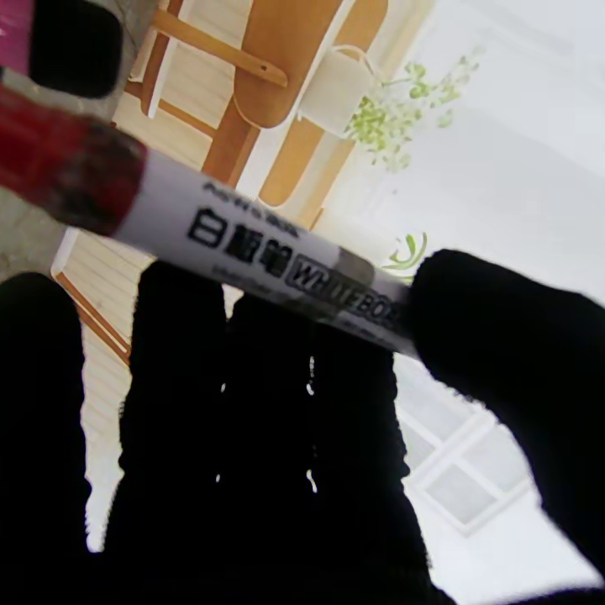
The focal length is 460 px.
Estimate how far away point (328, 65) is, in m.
0.28
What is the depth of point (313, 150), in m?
0.30
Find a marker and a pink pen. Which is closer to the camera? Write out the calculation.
Marker: at (79, 169), depth ≈ 5.2 cm
Pink pen: at (53, 39), depth ≈ 8.0 cm
Depths: 5.2 < 8.0
Answer: marker
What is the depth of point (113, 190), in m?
0.05
